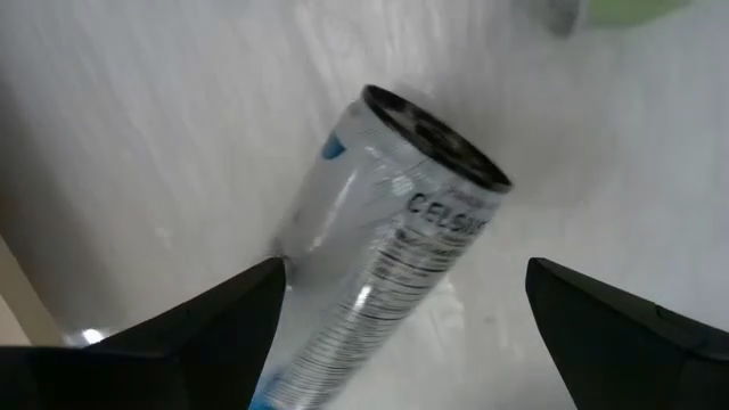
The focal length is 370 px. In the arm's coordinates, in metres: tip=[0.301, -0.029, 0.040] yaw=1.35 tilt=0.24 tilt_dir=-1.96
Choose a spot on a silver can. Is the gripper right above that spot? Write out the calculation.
Silver can: pixel (387, 229)
Going straight down, the gripper lands at: (401, 273)
Error right in the image ~ -0.003 m
Error up in the image ~ 0.018 m
Image right, in the arm's axes = (cos(yaw), sin(yaw)) = (cos(1.35), sin(1.35)) = (0.219, 0.976)
Image up, in the arm's axes = (-sin(yaw), cos(yaw)) = (-0.976, 0.219)
Move = error right * image right + error up * image up = -0.003 * (0.219, 0.976) + 0.018 * (-0.976, 0.219) = (-0.018, 0.001) m
Goal = tip + move = (0.301, -0.029) + (-0.018, 0.001) = (0.283, -0.028) m
Length of the move = sqrt((-0.018)**2 + 0.001**2) = 0.018 m
Lined up (within 0.02 m)? 0.018 < 0.02, so yes
